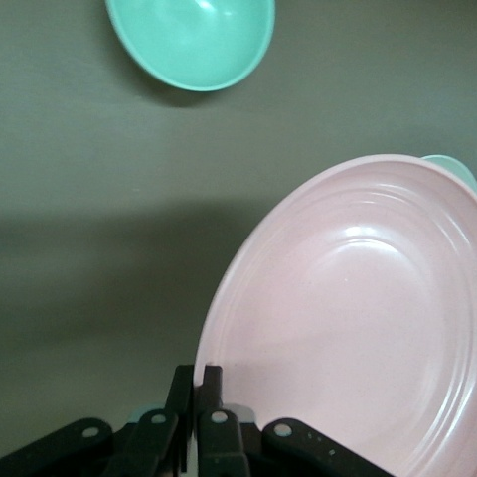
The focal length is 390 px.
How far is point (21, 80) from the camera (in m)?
0.31
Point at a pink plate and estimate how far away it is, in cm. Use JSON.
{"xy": [363, 322], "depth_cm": 18.6}
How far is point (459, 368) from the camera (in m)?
0.20
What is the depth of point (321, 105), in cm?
41.7
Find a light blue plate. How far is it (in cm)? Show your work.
Location: (200, 45)
Endpoints: (124, 45), (267, 45)
Size in pixels = 267 - 124 = 143 px
Actual size ≈ 12.0 cm
Distance = focal length · actual size / size in pixels = 390 · 12.0 / 143 = 32.7 cm
